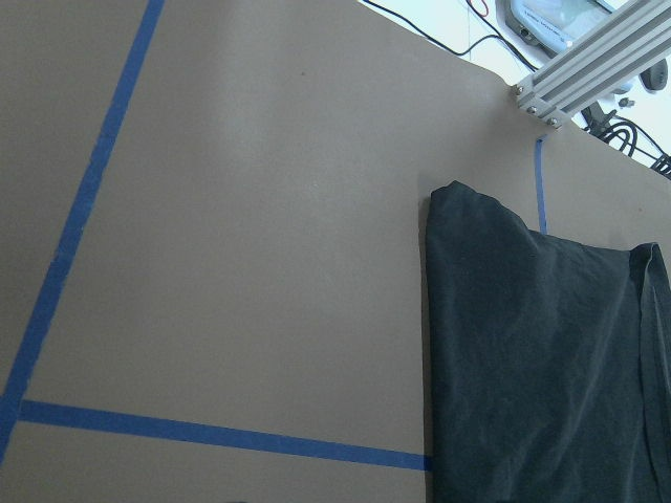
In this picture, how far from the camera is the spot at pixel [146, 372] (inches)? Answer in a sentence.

From the lens, the spot at pixel [146, 372] is about 10.8 in away.

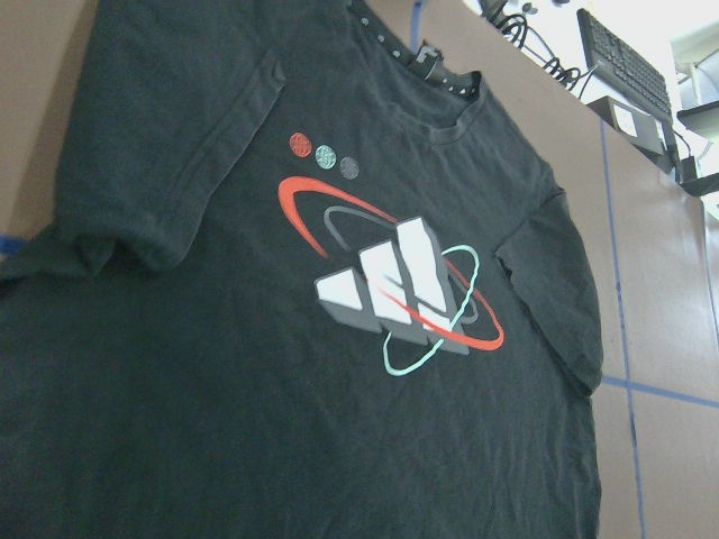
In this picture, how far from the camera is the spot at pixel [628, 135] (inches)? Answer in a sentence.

From the lens, the spot at pixel [628, 135] is about 37.5 in away.

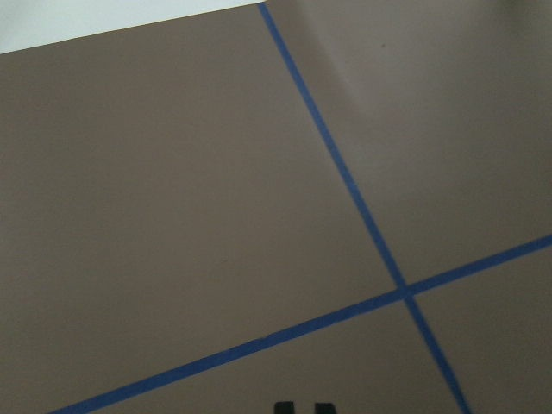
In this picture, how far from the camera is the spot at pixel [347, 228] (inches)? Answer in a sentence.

From the lens, the spot at pixel [347, 228] is about 15.2 in away.

